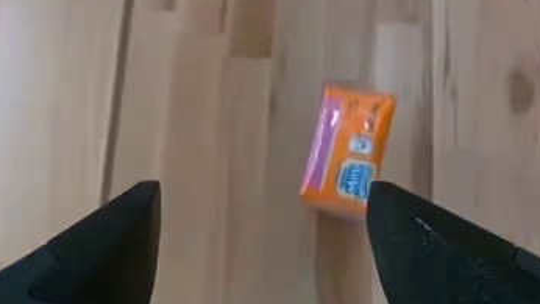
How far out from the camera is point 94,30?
0.985ft

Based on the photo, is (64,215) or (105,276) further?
(64,215)

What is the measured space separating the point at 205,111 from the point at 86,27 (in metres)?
0.15

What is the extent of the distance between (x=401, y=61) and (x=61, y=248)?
38.9 cm

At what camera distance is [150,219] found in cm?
9.2

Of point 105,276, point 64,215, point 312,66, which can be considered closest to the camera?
point 105,276

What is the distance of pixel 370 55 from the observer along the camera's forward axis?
427 mm

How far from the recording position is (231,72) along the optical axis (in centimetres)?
44.0

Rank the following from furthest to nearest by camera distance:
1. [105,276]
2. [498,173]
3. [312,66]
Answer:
[312,66] → [498,173] → [105,276]

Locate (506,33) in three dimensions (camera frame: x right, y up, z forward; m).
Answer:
(0.189, 0.096, 0.416)

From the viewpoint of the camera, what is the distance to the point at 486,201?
0.40 m

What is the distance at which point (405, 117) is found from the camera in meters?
0.42

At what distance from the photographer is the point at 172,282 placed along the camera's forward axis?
42.1cm

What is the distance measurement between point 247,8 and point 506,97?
225 millimetres

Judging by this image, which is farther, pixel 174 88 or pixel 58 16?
pixel 174 88

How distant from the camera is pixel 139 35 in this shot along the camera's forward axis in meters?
0.46

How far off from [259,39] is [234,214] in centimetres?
15.3

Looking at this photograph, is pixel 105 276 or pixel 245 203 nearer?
pixel 105 276

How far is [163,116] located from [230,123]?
6.1cm

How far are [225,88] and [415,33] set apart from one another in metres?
0.17

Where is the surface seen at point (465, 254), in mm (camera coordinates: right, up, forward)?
(27, -14, 75)

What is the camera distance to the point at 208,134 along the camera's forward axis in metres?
0.43

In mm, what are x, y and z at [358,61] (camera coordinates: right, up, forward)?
(73, 77, 428)
